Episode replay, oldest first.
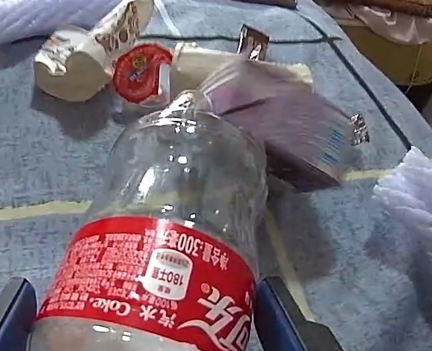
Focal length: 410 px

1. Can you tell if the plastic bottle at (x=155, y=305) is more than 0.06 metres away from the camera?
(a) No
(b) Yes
(b) Yes
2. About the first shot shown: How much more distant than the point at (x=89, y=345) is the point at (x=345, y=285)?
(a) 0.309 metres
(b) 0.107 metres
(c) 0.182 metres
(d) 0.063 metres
(b) 0.107 metres
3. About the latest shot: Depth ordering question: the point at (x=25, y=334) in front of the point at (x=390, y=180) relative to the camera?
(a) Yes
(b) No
(a) Yes
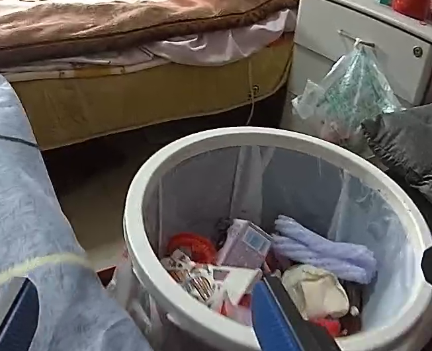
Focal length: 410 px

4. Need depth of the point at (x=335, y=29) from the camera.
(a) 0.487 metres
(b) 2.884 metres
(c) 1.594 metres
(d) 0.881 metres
(d) 0.881 metres
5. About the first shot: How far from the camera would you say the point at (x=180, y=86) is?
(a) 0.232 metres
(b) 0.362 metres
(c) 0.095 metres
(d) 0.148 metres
(a) 0.232 metres
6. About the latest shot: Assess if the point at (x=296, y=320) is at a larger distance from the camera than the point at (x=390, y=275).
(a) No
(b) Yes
(a) No
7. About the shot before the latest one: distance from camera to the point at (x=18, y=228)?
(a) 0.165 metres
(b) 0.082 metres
(a) 0.165 metres
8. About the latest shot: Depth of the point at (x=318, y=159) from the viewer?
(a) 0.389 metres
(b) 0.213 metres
(a) 0.389 metres
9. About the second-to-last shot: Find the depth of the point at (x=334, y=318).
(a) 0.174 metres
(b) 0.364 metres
(a) 0.174 metres
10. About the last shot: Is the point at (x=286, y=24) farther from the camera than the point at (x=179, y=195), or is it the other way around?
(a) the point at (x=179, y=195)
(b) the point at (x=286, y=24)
(b) the point at (x=286, y=24)
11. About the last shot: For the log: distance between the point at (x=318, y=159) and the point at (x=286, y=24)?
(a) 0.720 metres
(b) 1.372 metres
(a) 0.720 metres
